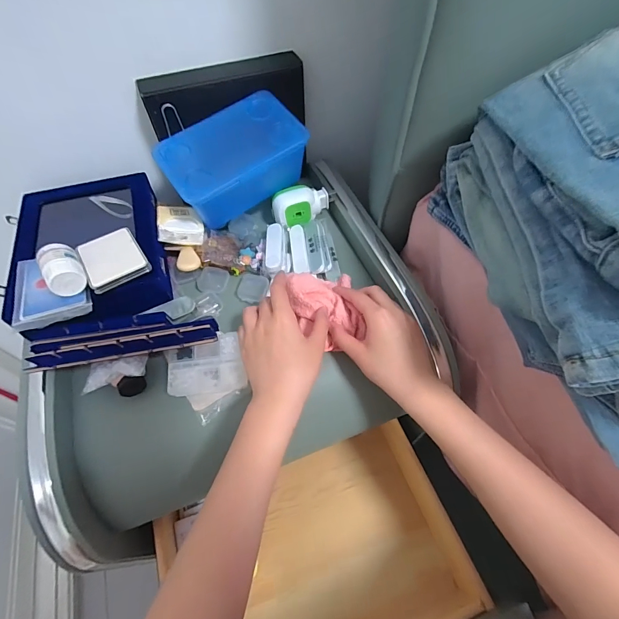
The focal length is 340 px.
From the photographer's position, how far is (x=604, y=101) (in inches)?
8.98

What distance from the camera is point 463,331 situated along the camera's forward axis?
40.0 cm

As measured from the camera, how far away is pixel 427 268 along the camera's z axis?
0.44m

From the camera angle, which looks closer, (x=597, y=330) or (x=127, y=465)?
(x=597, y=330)

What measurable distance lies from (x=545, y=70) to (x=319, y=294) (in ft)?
0.89

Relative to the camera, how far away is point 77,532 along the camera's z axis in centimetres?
32.0

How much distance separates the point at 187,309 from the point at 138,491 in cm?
19.6

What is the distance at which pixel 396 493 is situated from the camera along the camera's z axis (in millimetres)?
479

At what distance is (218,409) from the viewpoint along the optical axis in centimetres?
36.0

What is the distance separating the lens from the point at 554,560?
0.25m

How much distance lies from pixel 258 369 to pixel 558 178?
26.6 cm

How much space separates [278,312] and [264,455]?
0.13 meters

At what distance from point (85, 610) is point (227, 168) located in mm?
840

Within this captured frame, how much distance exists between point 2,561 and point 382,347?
0.78 meters

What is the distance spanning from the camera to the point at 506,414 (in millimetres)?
368

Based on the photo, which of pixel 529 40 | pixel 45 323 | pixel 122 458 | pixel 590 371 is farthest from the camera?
pixel 529 40

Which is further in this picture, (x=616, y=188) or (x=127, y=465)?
(x=127, y=465)

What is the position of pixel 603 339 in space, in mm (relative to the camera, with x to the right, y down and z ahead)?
(156, 16, 179)

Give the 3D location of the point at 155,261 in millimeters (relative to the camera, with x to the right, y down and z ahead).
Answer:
(-170, -53, 373)

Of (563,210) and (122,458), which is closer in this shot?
(563,210)

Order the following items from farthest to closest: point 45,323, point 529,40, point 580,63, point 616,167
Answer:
1. point 529,40
2. point 45,323
3. point 580,63
4. point 616,167

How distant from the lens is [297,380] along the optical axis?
0.976 ft

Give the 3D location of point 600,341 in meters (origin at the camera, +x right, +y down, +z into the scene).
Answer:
(0.155, 0.017, 0.180)
